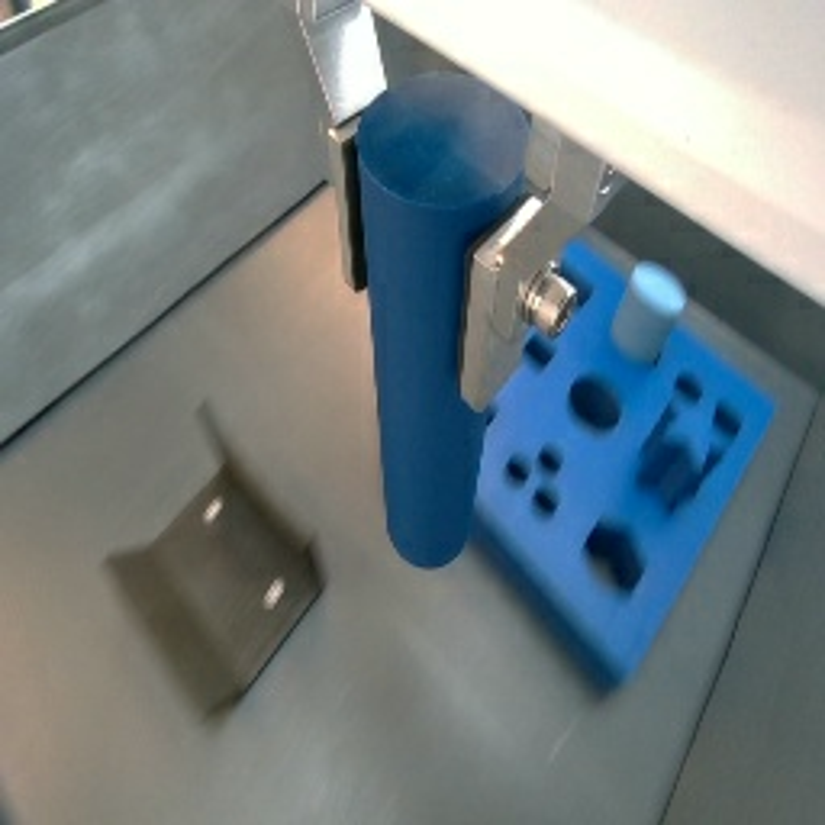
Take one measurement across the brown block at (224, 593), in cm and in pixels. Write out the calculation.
True size ≈ 11.8 cm
Edge pixels: (167, 530), (276, 649)
Size in the image = √((276 − 167)² + (649 − 530)²) = 161 px
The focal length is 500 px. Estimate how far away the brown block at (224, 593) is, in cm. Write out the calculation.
Distance from the camera = focal length × true size ÷ size in the image = 500 × 11.8 ÷ 161 = 36.6 cm
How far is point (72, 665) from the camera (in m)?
0.37
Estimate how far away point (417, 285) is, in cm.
12.3
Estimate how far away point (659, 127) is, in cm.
6.6
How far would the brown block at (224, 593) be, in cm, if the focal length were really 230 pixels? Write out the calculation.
Distance from the camera = focal length × true size ÷ size in the image = 230 × 11.8 ÷ 161 = 16.9 cm
